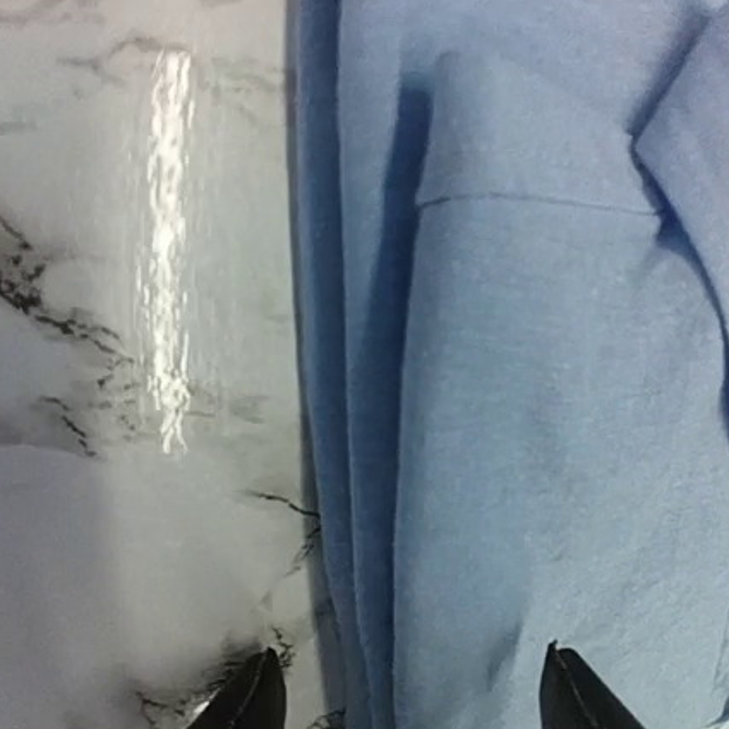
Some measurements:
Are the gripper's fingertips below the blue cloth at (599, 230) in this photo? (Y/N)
Y.
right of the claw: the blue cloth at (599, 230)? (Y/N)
Y.
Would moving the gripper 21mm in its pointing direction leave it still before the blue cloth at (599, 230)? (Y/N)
Y.
